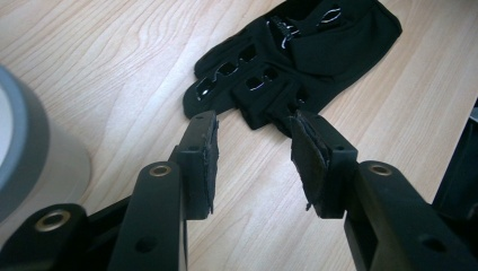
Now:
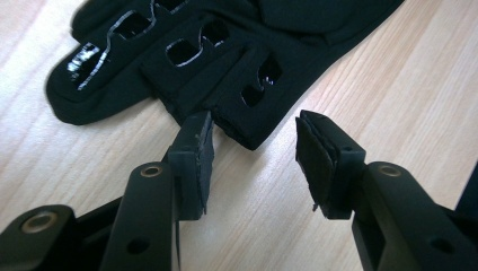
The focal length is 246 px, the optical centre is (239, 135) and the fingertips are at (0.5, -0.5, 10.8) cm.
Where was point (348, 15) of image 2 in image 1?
[347, 65]
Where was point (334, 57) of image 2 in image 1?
[339, 89]
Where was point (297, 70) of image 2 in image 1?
[317, 95]
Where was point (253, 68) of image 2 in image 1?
[292, 93]
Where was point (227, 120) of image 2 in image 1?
[279, 121]
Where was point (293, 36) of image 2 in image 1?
[314, 77]
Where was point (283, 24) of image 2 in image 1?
[308, 70]
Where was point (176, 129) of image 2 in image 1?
[246, 127]
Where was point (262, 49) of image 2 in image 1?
[296, 83]
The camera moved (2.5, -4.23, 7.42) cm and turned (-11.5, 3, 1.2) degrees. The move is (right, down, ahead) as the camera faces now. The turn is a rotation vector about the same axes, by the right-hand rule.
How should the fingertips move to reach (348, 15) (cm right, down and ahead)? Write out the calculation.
Same point in image 1: (347, 65)
Lens distortion: small
Without the rotation = (347, 65) rotated by (11.5, -3, -1.2) degrees = (338, 8)
Shift in x = 338 − 348 = -10 px
Pixels from centre = 338 − 239 = 99 px
Depth = (focal length × move right − pixels from centre × move ahead) / shift = (246 × 2.5 − 99 × 7.42) / (-10) = (615 − 734.58) / (-10) = -119.58 / (-10) = 12.0 cm
Right of the camera = (x − centre x) × depth / focal length = (348 − 239) × 12.0 / 246 = 5.3 cm
Down from the camera = (y − centre y) × depth / focal length = (15 − 135) × 12.0 / 246 = -5.9 cm
From the fingertips = (right, down, depth) − fingertips = (5.3, -5.9, 12.0) − (0.5, -0.5, 10.8) = (4.8, -5.4, 1.2) cm
Between the fingers? no
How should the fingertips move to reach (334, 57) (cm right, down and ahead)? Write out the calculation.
Same point in image 1: (339, 89)
Lens distortion: small
Without the rotation = (339, 89) rotated by (11.5, -3, -1.2) degrees = (328, 35)
Shift in y = 35 − 57 = -22 px
Pixels from centre = 35 − 135 = -100 px
Depth = (focal length × move down − pixels from centre × move ahead) / shift = (246 × (-4.23) − (-100) × 7.42) / (-22) = (-1040.58 − (-742)) / (-22) = -298.58 / (-22) = 13.6 cm
Right of the camera = (x − centre x) × depth / focal length = (334 − 239) × 13.6 / 246 = 5.3 cm
Down from the camera = (y − centre y) × depth / focal length = (57 − 135) × 13.6 / 246 = -4.3 cm
From the fingertips = (right, down, depth) − fingertips = (5.3, -4.3, 13.6) − (0.5, -0.5, 10.8) = (4.8, -3.8, 2.8) cm
Between the fingers? no
